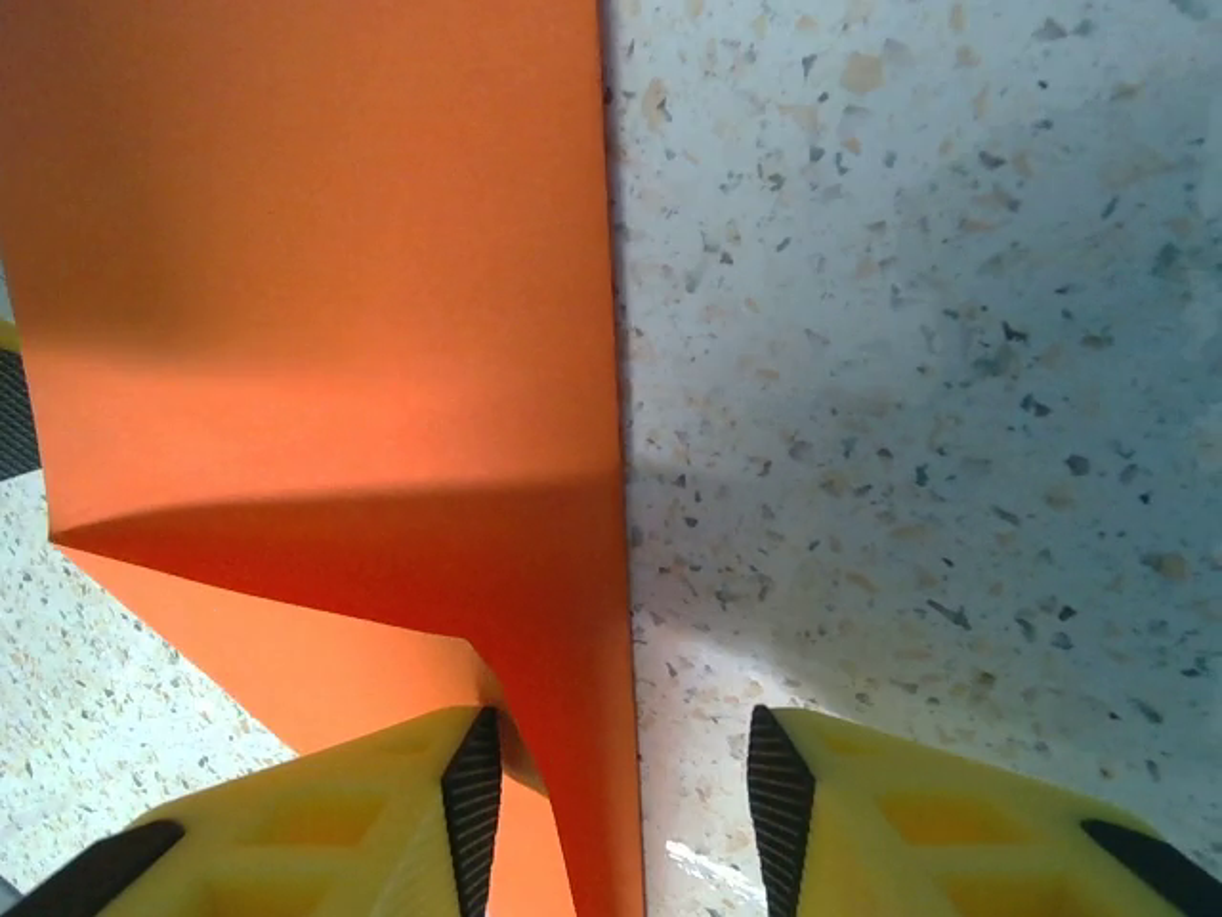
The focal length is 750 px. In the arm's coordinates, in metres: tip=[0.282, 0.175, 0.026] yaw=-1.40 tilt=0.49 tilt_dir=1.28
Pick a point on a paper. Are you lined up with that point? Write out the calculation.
Paper: pixel (327, 249)
Going straight down, the gripper lands at: (681, 671)
Offset right in the image ~ -0.054 m
Offset up in the image ~ 0.061 m
Image right, in the arm's axes = (cos(yaw), sin(yaw)) = (cos(-1.40), sin(-1.40)) = (0.170, -0.985)
Image up, in the arm's axes = (-sin(yaw), cos(yaw)) = (0.985, 0.170)
Move = offset right * image right + offset up * image up = -0.054 * (0.170, -0.985) + 0.061 * (0.985, 0.170) = (0.051, 0.064) m
New position = tip + move = (0.282, 0.175) + (0.051, 0.064) = (0.333, 0.239) m
Distance to move = sqrt(0.051**2 + 0.064**2) = 0.082 m
Lined up (within 0.02 m)? 0.082 >= 0.02, so no
